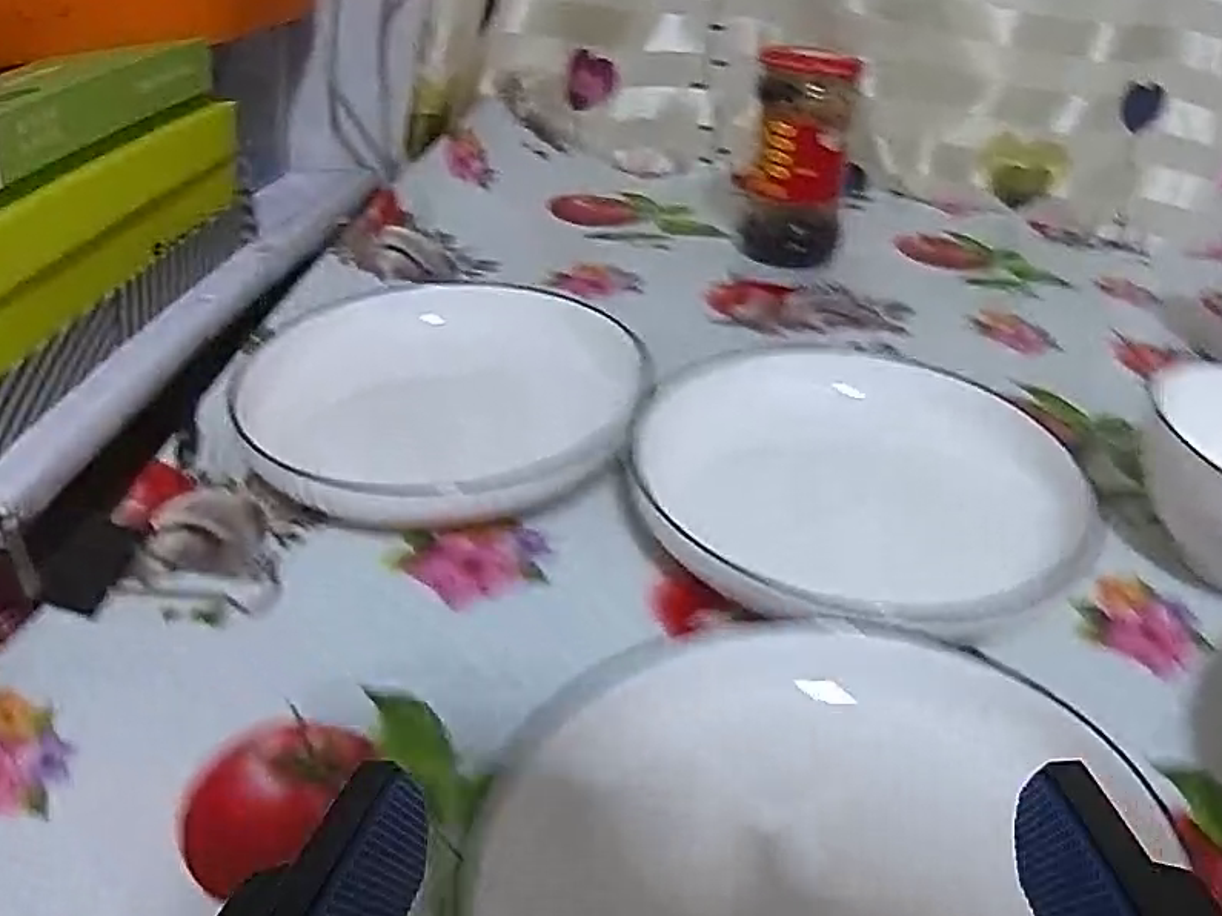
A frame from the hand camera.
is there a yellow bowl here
no

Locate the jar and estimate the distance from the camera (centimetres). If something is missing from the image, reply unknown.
[793, 160], 53.6 centimeters

